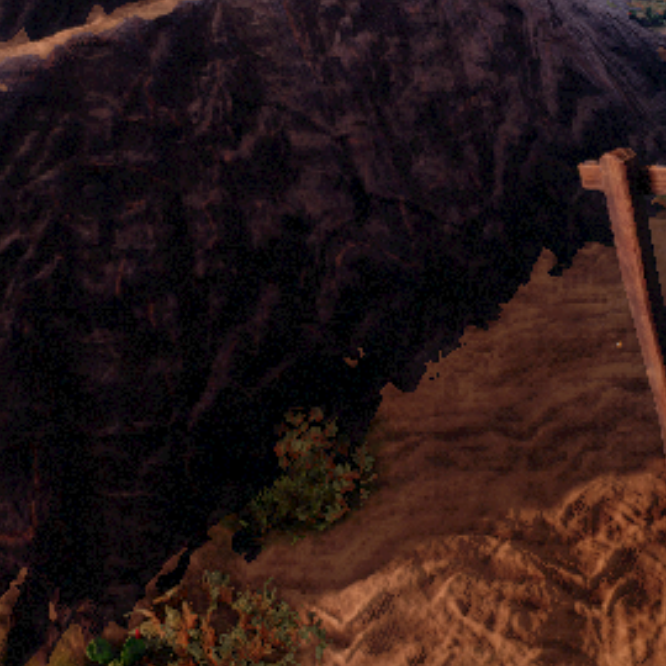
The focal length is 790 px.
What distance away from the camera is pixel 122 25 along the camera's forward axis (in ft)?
24.3

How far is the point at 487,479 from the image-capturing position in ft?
18.4

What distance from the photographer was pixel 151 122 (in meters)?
6.94

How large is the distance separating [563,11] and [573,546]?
7.88 m

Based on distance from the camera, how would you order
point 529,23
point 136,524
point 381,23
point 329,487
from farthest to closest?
point 529,23 > point 381,23 > point 329,487 > point 136,524

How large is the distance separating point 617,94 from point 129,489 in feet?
26.0

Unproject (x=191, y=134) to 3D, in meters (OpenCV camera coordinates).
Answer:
(-1.32, -1.86, 7.05)

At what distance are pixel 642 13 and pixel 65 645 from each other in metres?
19.2

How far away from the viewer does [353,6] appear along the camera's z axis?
27.5 ft

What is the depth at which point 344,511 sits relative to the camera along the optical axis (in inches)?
227

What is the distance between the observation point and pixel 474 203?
844 centimetres

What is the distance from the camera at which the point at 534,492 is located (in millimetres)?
5440

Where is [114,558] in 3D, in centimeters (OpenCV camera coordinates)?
(-142, 141, 529)

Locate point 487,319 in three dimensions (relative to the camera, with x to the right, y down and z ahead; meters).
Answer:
(1.45, -0.18, 7.66)

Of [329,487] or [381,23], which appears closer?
[329,487]

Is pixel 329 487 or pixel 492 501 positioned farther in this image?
pixel 329 487

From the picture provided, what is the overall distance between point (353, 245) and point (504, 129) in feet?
8.59

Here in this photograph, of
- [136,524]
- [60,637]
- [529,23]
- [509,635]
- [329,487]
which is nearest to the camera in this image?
[509,635]

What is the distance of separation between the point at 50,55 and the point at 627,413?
590 cm

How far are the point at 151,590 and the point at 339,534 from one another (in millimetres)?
1270

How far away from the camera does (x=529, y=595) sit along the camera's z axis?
188 inches

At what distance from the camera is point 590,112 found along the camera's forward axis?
31.3 feet

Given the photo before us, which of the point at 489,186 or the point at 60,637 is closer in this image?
the point at 60,637
